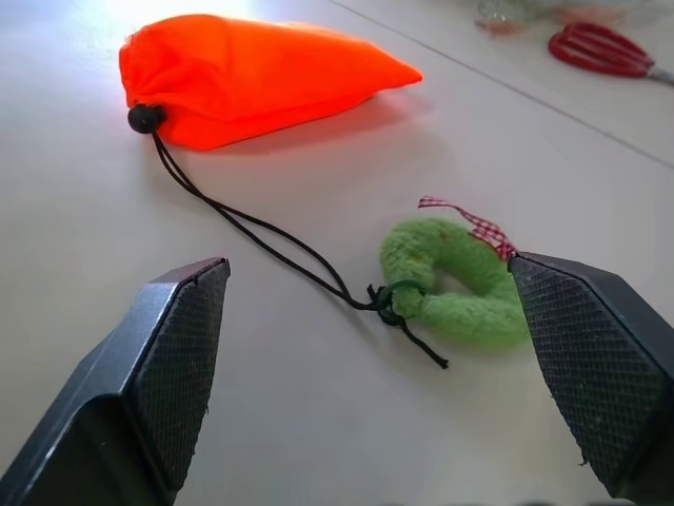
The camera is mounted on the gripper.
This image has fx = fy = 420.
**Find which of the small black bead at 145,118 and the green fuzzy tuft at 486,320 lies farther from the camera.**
The small black bead.

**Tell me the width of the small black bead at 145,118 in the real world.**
2.0 cm.

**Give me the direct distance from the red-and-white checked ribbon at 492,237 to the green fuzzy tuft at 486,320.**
4.7 cm.

